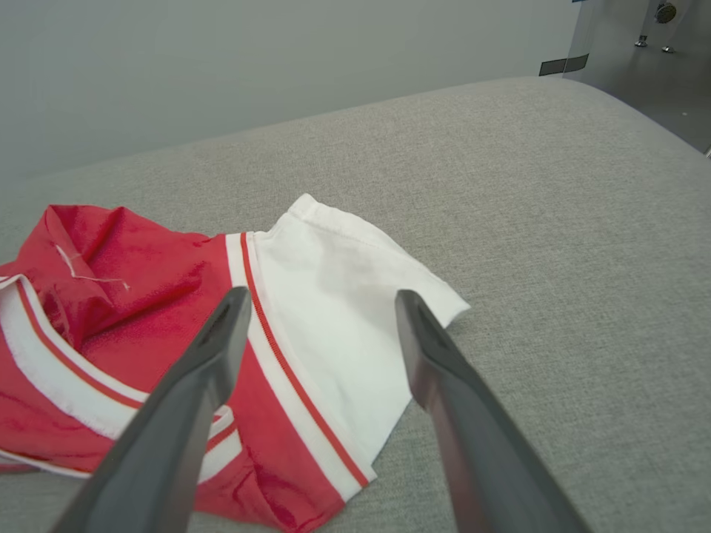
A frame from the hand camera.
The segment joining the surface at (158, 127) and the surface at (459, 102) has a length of 0.474 meters.
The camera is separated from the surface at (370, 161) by 0.292 meters.
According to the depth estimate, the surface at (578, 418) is 0.157 meters from the camera.
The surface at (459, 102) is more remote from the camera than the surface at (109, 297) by 0.172 meters.
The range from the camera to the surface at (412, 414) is 0.161 meters.
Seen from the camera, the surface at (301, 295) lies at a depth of 0.201 meters.
